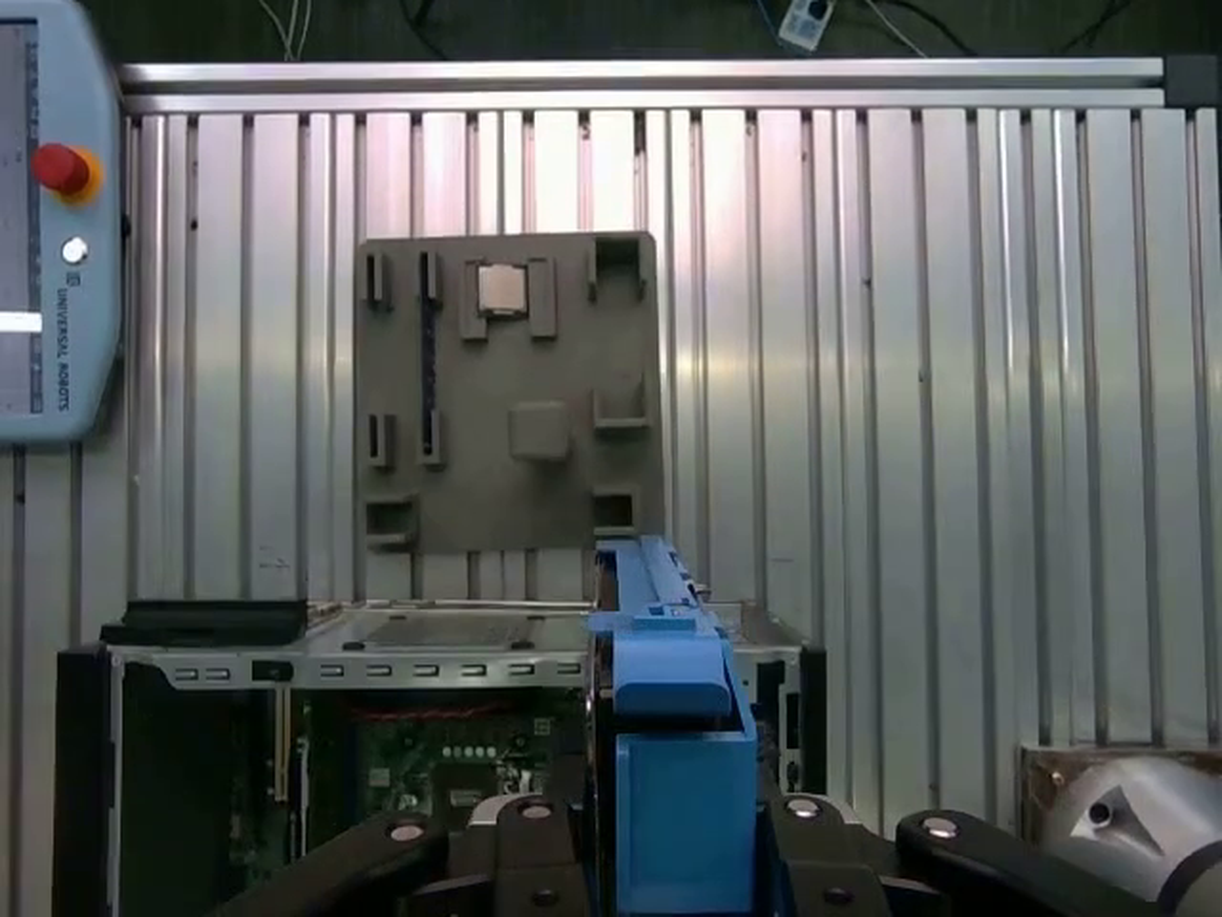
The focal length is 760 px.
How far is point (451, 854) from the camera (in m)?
0.110
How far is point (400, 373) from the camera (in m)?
0.522
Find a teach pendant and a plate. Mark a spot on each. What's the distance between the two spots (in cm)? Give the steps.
Teach pendant: pixel (50, 230), depth ≈ 49.5 cm
Plate: pixel (516, 478), depth ≈ 52.0 cm
Offset in the image plane ≈ 34.7 cm
Depth offset = 52.0 - 49.5 = 2.5 cm
Distance = sqrt(offset in the image plane^2 + depth offset^2) = sqrt(34.7^2 + 2.5^2) = 34.8 cm
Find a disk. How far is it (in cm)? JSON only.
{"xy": [669, 747], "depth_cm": 11.5}
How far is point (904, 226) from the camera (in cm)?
54.1
